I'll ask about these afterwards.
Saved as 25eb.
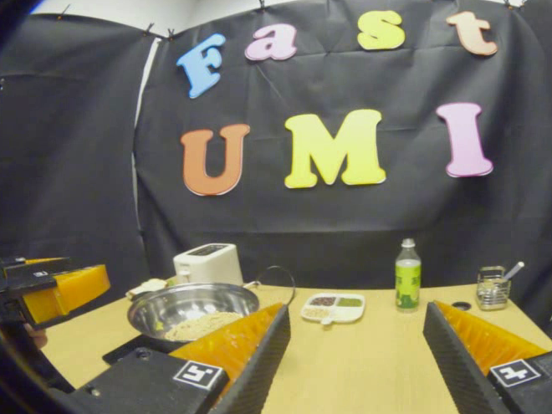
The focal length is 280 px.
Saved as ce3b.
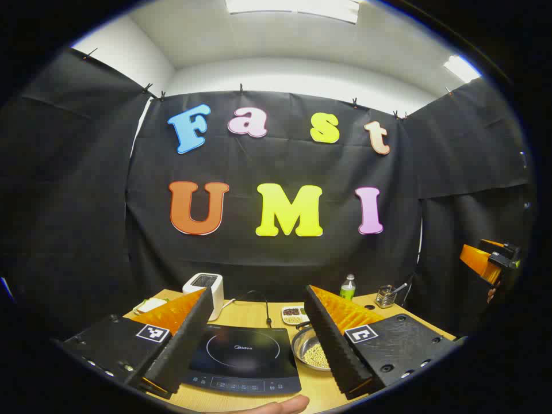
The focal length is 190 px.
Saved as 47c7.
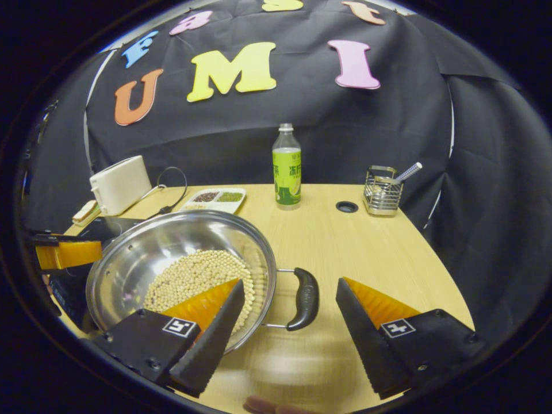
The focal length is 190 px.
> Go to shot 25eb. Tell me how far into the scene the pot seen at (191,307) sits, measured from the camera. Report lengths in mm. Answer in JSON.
{"value_mm": 581}
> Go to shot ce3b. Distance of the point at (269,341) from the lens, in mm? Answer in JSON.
{"value_mm": 394}
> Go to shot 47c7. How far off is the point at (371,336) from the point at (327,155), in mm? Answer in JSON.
{"value_mm": 655}
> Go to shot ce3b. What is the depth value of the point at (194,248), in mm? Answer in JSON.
{"value_mm": 833}
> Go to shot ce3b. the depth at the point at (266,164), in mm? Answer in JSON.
{"value_mm": 947}
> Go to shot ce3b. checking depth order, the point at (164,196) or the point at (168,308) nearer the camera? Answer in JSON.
{"value": "point at (168,308)"}
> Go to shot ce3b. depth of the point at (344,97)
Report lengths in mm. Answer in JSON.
{"value_mm": 1120}
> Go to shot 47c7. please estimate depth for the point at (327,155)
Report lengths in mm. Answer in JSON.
{"value_mm": 632}
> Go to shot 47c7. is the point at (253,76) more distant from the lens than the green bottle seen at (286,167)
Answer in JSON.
{"value": true}
